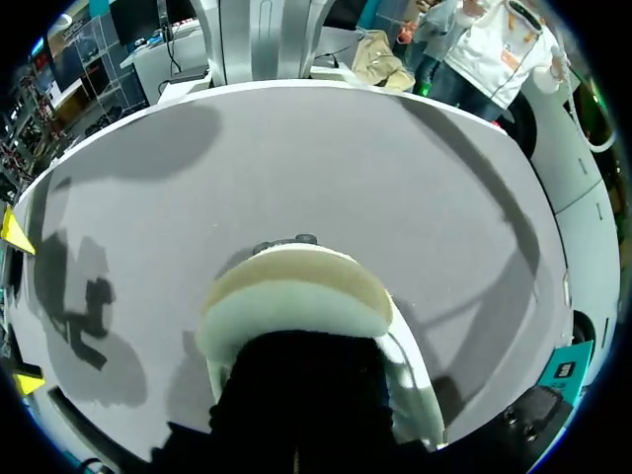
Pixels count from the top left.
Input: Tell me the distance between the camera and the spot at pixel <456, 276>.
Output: 17.2 centimetres
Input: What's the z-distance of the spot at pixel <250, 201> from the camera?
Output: 17.2 centimetres
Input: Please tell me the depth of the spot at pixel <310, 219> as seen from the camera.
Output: 17.3 centimetres
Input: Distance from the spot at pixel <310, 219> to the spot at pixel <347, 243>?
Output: 3.6 centimetres
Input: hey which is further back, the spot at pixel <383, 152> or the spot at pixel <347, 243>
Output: the spot at pixel <383, 152>
